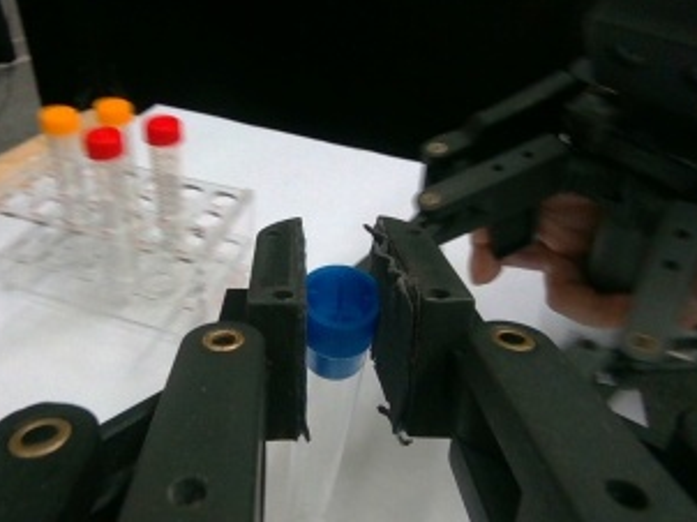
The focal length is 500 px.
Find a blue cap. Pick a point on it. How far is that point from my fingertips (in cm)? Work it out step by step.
Where the fingertips would meet: pixel (333, 279), depth: about 11.4 cm
Blue cap: pixel (342, 294), depth: about 8.6 cm
Forward = object depth - fingertip depth = 8.6 - 11.4 = -2.8 cm
Right of the fingertips: about -0.1 cm
Down from the fingertips: about 0.1 cm
Total distance = sqrt(forward^2 + right^2 + down^2) = sqrt((-2.8)^2 + (-0.1)^2 + 0.1^2) = 2.8 cm
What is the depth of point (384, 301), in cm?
8.5
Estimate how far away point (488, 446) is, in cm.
6.8
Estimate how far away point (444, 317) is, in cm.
7.0
